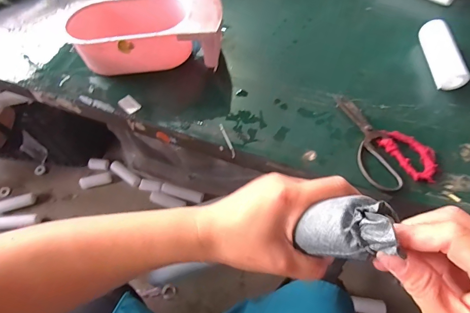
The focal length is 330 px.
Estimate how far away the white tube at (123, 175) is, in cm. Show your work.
Endpoints: (110, 163), (139, 185)
Physical size ≈ 14.8 cm
Size in pixels = √((139 - 110)² + (185 - 163)²) = 36 px
Depth = focal length · physical size / size in pixels = 330 · 14.8 / 36 = 135.7 cm
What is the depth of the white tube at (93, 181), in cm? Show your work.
Endpoints: (78, 184), (112, 176)
Physical size ≈ 14.8 cm
Size in pixels = √((112 - 78)² + (184 - 176)²) = 35 px
Depth = focal length · physical size / size in pixels = 330 · 14.8 / 35 = 139.5 cm
